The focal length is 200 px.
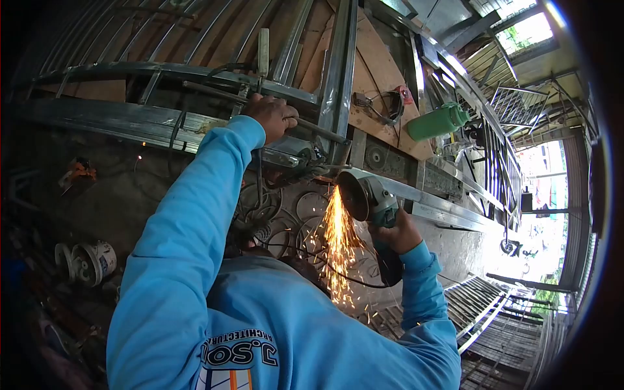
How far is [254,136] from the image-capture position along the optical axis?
0.310 metres

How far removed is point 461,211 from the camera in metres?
0.737

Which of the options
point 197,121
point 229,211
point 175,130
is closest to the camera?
point 229,211

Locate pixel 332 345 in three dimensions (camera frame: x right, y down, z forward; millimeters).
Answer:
(38, 189, 181)

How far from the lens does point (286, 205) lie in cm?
124.6

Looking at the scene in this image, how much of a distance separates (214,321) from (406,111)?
0.811 meters

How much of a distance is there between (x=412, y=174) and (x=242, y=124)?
690mm

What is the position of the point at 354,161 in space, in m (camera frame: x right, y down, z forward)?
(0.161, -0.078, 0.583)

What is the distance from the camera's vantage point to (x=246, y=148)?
298 millimetres

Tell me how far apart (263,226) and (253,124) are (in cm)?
91.8

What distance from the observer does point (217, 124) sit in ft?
1.182

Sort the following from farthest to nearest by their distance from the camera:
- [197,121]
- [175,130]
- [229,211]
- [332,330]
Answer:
[197,121]
[175,130]
[229,211]
[332,330]

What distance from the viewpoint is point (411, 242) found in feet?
1.091

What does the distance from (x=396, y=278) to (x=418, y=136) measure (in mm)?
516

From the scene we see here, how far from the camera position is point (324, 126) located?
432 mm

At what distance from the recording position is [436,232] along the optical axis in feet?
5.274

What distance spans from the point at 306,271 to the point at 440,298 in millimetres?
331

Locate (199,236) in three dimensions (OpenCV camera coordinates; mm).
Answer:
(-125, 61, 221)

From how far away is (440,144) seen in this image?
2.554 ft

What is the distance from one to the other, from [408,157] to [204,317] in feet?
2.667

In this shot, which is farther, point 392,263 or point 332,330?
point 392,263

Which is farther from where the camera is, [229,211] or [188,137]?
[188,137]
